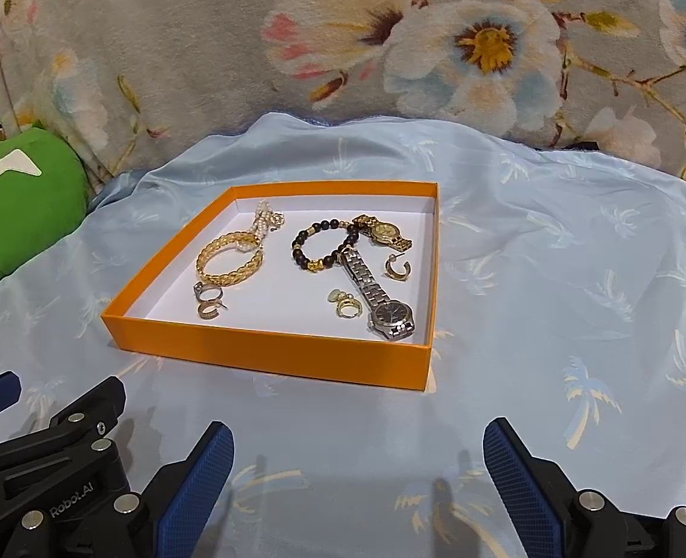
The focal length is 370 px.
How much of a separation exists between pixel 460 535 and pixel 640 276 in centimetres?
24.4

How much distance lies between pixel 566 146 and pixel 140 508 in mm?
551

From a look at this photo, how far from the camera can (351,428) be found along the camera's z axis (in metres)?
0.161

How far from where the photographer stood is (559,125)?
0.400 meters

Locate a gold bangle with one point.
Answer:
(230,263)

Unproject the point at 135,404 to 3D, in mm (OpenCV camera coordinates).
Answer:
(-121, 67, 180)

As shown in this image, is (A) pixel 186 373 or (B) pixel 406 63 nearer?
(A) pixel 186 373

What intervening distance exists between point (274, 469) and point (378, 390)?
0.065 meters

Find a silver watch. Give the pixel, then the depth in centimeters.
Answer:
(380, 296), 23.2 centimeters

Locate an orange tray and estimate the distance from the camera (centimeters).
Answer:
[268, 351], 18.2 centimeters

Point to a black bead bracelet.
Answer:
(323, 247)

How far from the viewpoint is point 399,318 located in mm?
210

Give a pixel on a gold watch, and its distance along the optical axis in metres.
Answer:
(384, 230), 0.298 metres

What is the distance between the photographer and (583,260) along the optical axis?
0.818 ft

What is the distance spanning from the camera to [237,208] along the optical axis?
373mm

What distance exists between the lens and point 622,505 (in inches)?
4.03

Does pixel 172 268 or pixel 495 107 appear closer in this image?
pixel 172 268

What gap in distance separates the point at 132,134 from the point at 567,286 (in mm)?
591

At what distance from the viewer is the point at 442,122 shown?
384 mm

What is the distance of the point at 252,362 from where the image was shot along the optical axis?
0.628 ft

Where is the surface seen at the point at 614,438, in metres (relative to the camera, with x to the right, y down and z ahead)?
(0.133, 0.073, 0.132)
